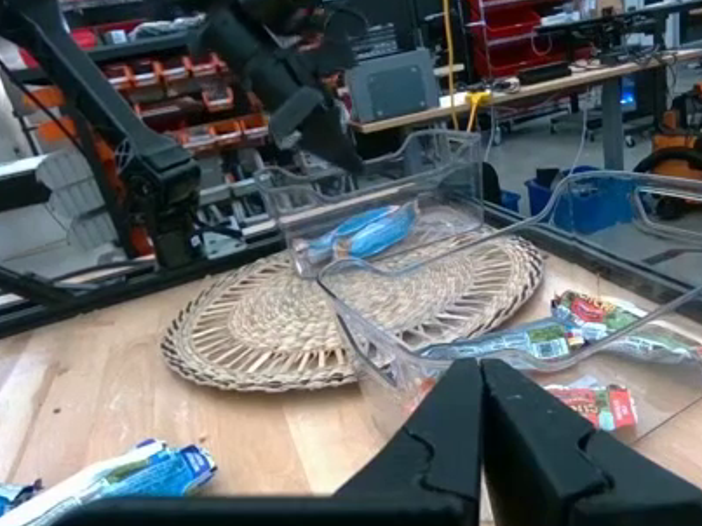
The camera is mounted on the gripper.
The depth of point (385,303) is 20.9 inches.
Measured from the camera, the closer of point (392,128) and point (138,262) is point (138,262).
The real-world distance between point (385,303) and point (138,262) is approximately 16.6 inches.
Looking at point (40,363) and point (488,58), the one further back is point (488,58).
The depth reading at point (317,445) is 14.6 inches.
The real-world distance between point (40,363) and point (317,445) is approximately 14.8 inches.
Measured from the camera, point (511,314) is 17.9 inches away.
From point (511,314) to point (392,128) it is 82.5 inches.
